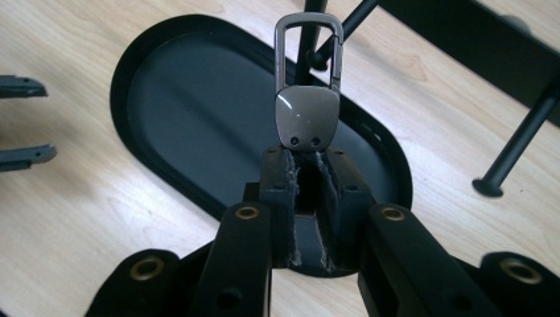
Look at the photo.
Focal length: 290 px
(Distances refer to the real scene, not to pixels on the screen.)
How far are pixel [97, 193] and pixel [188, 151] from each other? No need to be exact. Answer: 0.10 metres
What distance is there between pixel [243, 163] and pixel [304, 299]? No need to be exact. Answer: 0.14 metres
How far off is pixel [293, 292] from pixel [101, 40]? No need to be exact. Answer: 0.32 metres
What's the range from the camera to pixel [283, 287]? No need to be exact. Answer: 0.27 metres
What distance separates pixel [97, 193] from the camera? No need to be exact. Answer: 0.28 metres
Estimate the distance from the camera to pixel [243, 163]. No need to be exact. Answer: 0.28 metres
